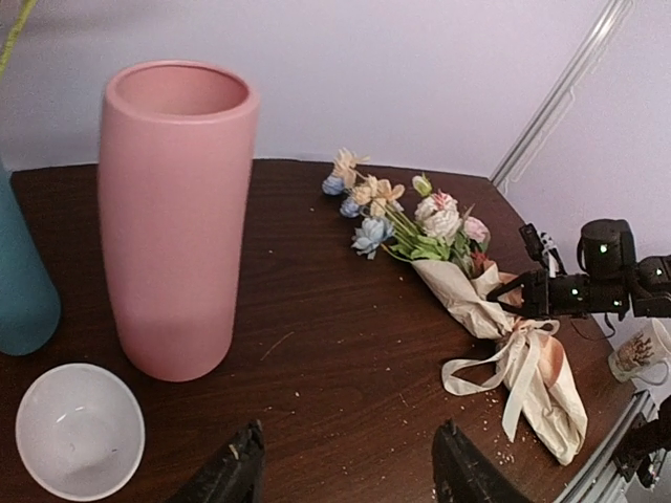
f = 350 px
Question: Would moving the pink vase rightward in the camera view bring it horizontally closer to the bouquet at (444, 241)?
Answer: yes

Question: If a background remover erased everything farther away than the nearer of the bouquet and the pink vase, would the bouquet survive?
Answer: no

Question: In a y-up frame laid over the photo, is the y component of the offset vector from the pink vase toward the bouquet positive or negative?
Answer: negative

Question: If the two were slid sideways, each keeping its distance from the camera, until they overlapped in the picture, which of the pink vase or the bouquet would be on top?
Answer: the pink vase

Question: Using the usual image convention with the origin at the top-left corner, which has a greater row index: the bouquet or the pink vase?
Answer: the bouquet

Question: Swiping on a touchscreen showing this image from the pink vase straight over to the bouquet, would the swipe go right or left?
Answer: right

